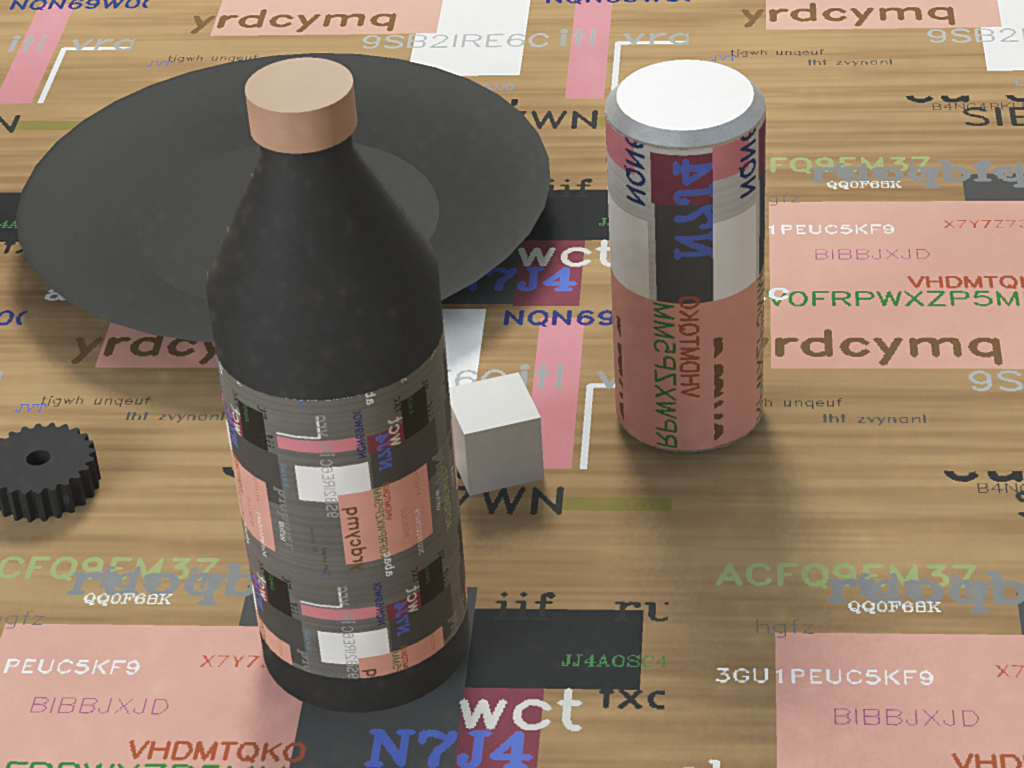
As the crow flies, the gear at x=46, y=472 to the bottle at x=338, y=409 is 19.6 centimeters.
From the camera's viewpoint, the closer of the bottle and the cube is the bottle.
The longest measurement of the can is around 13.9 centimeters.
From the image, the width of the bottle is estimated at 6.7 centimeters.
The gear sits 86.5 centimeters from the camera.
